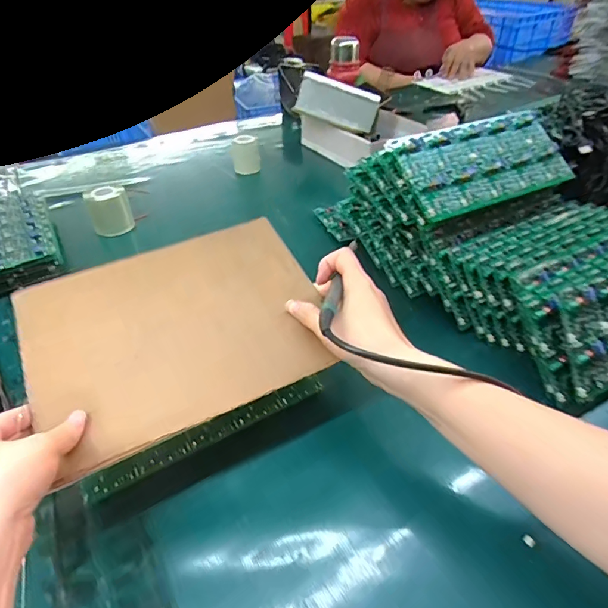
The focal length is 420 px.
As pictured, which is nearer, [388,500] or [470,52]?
[388,500]

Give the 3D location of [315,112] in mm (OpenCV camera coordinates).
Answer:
(22, -369, 816)

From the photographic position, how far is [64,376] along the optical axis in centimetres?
33.4

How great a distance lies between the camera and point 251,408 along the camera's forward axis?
0.404 metres

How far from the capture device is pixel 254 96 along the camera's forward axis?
2166 millimetres

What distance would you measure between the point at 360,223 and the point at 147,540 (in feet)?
1.391

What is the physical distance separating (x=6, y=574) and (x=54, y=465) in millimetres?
60

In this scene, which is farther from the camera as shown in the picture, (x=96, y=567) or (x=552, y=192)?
(x=552, y=192)

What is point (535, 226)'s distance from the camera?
0.500 metres

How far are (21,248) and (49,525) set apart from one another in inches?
14.77

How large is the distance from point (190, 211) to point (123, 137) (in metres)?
1.596

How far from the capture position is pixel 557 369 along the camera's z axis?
15.90 inches

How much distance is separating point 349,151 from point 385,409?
52.3 cm

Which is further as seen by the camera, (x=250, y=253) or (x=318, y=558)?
(x=250, y=253)

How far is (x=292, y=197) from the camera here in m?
0.780

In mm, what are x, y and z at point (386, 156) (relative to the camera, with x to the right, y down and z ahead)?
(93, -166, 479)

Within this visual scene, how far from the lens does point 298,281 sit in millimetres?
415

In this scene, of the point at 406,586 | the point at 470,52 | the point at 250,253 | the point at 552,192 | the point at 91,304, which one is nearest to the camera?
the point at 406,586

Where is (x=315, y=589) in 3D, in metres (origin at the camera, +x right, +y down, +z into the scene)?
(0.008, 0.200, 0.298)

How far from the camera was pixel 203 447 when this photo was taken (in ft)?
1.231

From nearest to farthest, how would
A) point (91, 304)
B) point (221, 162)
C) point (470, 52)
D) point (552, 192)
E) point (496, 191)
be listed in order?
point (91, 304) → point (496, 191) → point (552, 192) → point (221, 162) → point (470, 52)

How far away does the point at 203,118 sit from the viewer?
1786 millimetres

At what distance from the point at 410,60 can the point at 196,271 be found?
1108 mm
